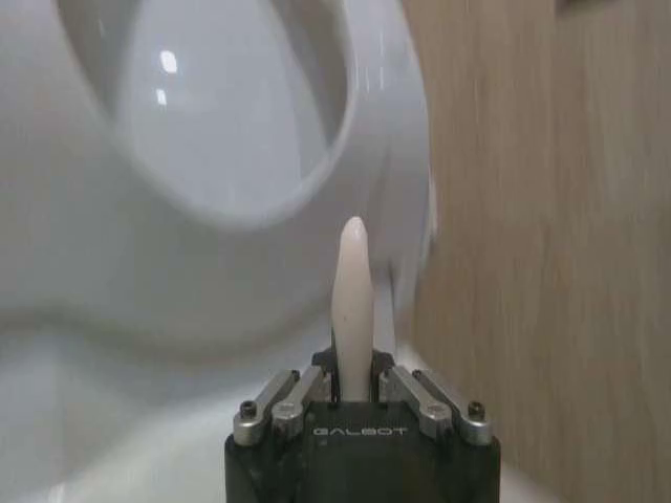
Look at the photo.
**What's the straight distance from the surface at [584, 53] over to the surface at [485, 395] (inches)? No need to be exact. Just the number.**
16

**The surface at [347, 350] and the surface at [114, 308]: distance (inches)? No need to be exact. Just the number.**
6

**Distance of the surface at [108, 406] from camera < 20 inches?**
yes

**Quick sanity check: the surface at [347, 350] more than 9.3 inches out from the camera?**
no

**Depth to the surface at [613, 220], please. Report lengths in inches. No need to be exact. Just the number.**
17

**Out of the surface at [199, 106] and the surface at [485, 395], which is closer in?**
surface at [199, 106]

